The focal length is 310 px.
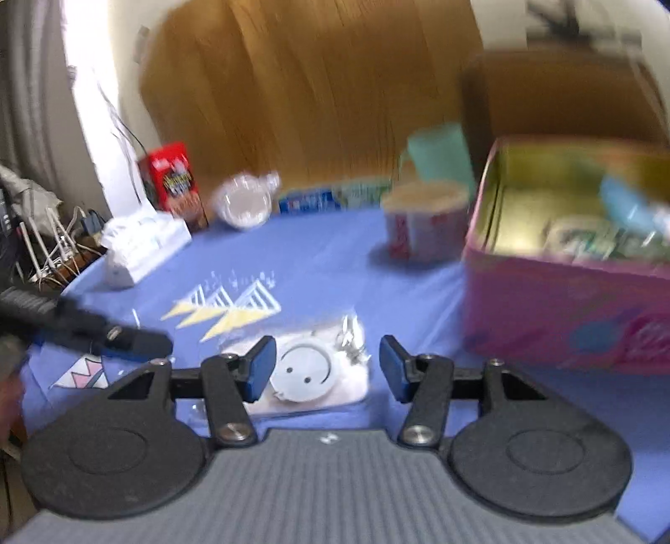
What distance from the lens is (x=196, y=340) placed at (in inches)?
10.18

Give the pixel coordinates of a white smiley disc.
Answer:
(307, 370)

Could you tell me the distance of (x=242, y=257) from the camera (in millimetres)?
406

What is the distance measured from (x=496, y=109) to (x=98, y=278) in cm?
76.3

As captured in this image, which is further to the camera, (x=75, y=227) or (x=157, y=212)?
(x=75, y=227)

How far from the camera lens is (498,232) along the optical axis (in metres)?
0.277

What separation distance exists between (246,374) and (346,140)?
1.677ft

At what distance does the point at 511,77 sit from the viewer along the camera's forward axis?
329 mm

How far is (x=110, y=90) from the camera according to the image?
65.1cm

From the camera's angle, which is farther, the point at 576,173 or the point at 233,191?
the point at 233,191

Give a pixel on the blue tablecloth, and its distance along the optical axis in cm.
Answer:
(319, 260), 34.4 cm

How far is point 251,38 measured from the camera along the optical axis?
1.549ft

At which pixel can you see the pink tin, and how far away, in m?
[561, 317], 0.120 m

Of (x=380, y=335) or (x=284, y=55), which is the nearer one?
(x=380, y=335)

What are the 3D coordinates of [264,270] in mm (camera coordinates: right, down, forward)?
(-72, 3, 355)

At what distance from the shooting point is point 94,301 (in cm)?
41.1

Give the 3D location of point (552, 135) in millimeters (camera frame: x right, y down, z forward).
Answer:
(328, -192, 335)

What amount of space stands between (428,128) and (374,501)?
1.700ft

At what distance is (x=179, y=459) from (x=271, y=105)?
2.016ft

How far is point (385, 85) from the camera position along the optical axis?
0.443 metres
